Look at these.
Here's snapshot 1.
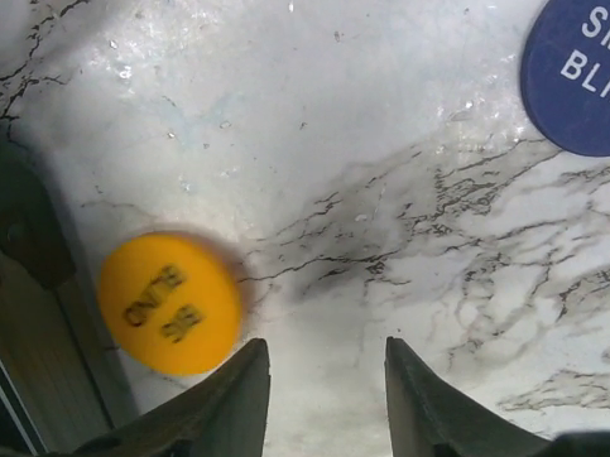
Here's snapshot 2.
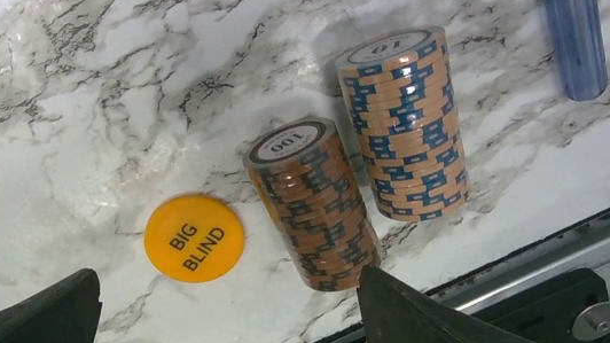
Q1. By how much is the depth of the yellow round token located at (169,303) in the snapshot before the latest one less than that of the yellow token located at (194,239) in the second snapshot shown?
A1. 0.064 meters

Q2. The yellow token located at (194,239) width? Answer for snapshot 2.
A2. 0.049 meters

